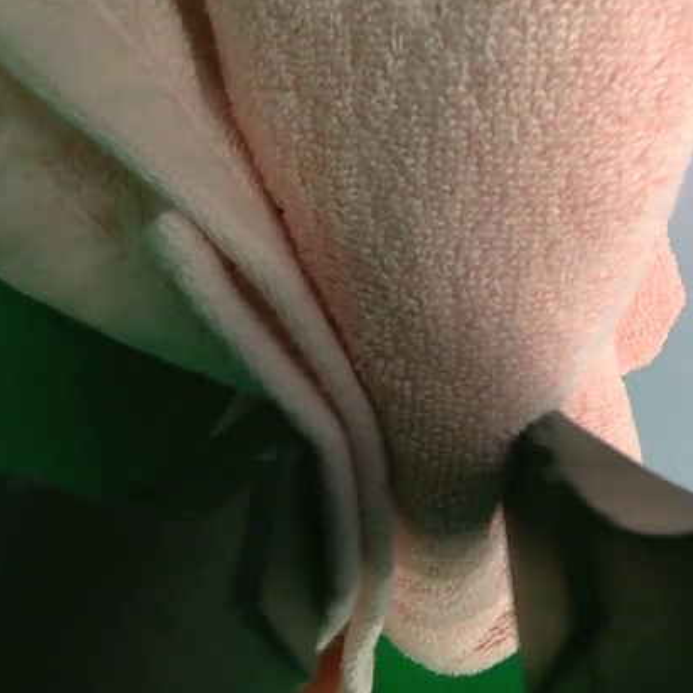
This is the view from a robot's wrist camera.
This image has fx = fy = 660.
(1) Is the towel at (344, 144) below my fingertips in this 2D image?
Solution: no
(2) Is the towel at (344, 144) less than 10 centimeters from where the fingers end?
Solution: yes
